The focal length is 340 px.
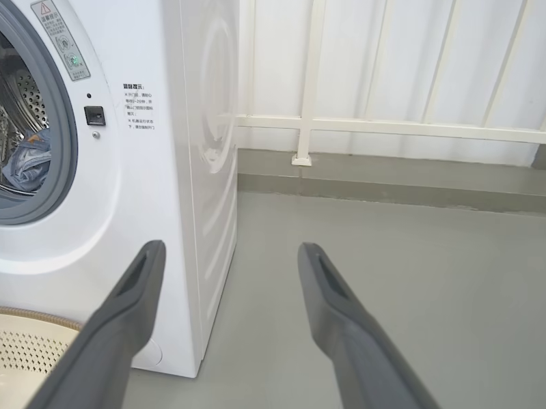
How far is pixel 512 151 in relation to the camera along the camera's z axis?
1138 millimetres

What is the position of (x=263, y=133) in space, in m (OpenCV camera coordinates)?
(-0.032, -0.228, 1.082)

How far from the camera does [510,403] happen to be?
531 millimetres

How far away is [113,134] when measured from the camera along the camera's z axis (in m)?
0.326

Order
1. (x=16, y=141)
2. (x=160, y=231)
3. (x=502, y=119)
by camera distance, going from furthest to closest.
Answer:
(x=502, y=119) > (x=16, y=141) > (x=160, y=231)

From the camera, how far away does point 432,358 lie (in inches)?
23.22

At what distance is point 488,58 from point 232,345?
971 millimetres

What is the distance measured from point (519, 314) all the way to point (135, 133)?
2.451 ft

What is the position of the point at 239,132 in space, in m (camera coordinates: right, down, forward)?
(-0.110, -0.237, 1.094)

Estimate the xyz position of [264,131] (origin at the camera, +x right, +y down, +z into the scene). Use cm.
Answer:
(-3.0, -23.4, 108.1)

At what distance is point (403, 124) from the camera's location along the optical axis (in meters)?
0.998

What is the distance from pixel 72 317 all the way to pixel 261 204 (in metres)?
0.598

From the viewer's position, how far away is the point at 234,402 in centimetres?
49.4

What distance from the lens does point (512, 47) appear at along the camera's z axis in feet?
3.037

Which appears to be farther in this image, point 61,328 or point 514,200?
point 514,200

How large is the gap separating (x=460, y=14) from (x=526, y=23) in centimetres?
17.0

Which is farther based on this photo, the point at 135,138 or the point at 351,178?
the point at 351,178

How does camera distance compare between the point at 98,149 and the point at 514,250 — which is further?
the point at 514,250

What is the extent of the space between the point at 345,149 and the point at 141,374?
2.911ft

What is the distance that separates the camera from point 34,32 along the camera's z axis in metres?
0.280

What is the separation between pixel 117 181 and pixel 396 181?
32.89 inches

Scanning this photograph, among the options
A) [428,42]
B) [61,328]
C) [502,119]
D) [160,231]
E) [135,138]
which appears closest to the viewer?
[135,138]

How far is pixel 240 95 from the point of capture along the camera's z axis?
96.8cm
